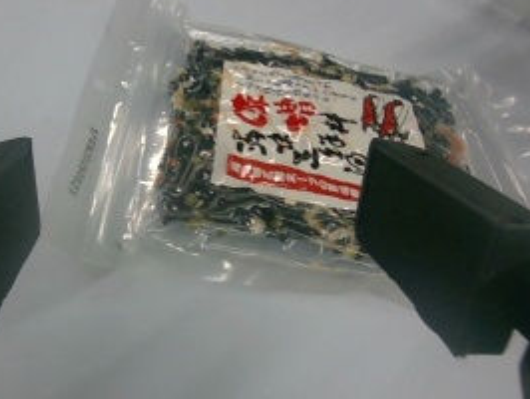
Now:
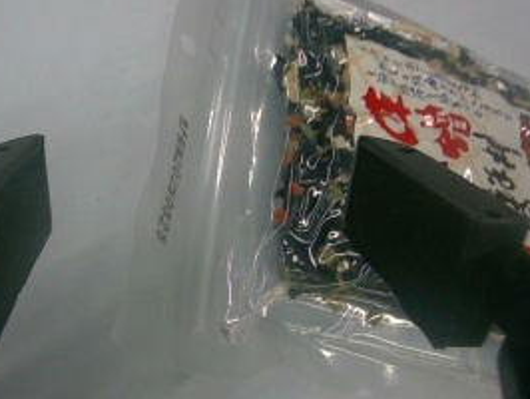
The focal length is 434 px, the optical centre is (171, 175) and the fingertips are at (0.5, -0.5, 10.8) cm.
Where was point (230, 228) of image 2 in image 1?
[124, 188]
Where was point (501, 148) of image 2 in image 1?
[339, 120]
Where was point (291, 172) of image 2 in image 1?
[169, 153]
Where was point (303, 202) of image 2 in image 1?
[177, 170]
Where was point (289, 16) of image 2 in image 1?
[184, 54]
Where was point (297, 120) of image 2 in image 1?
[180, 121]
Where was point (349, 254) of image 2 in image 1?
[203, 196]
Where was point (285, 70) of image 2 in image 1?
[174, 91]
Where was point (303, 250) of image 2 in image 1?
[170, 195]
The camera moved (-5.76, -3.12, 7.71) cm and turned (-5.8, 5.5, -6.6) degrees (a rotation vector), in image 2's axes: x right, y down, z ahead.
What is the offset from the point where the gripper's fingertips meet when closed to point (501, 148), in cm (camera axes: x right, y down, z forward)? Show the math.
Same point in image 1: (339, 120)
Lens distortion: small
With the camera's turn undone = (339, 120) rotated by (5.8, -5.5, 6.6) degrees = (302, 94)
Parallax in x = 302 - 501 = -199 px
Pixels from centre = 302 - 171 = 131 px
Depth = (focal length · move right - pixels from centre · move ahead) / parallax = (434 · (-5.76) - 131 · 7.71) / (-199) = (-2499.84 - 1010.01) / (-199) = -3509.85 / (-199) = 17.6 cm
Right of the camera = (x - centre x) · depth / focal length = (501 - 171) · 17.6 / 434 = 13.4 cm
Down from the camera = (y - centre y) · depth / focal length = (148 - 175) · 17.6 / 434 = -1.1 cm
Offset = (right, down, depth) - fingertips = (13.4, -1.1, 17.6) - (0.5, -0.5, 10.8) = (12.9, -0.6, 6.8) cm
If I closed now, would that point be between the fingertips? no
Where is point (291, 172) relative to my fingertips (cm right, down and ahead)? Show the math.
Same point in image 1: (169, 153)
Lens distortion: small
With the camera's turn undone = (169, 153) rotated by (5.8, -5.5, 6.6) degrees = (132, 106)
Parallax in x = 132 - 291 = -159 px
Pixels from centre = 132 - 171 = -39 px
Depth = (focal length · move right - pixels from centre · move ahead) / parallax = (434 · (-5.76) - (-39) · 7.71) / (-159) = (-2499.84 - (-300.69)) / (-159) = -2199.15 / (-159) = 13.8 cm
Right of the camera = (x - centre x) · depth / focal length = (291 - 171) · 13.8 / 434 = 3.8 cm
Down from the camera = (y - centre y) · depth / focal length = (172 - 175) · 13.8 / 434 = -0.1 cm
Offset = (right, down, depth) - fingertips = (3.8, -0.1, 13.8) - (0.5, -0.5, 10.8) = (3.3, 0.4, 3.0) cm
If I closed now, would that point be between the fingertips? no
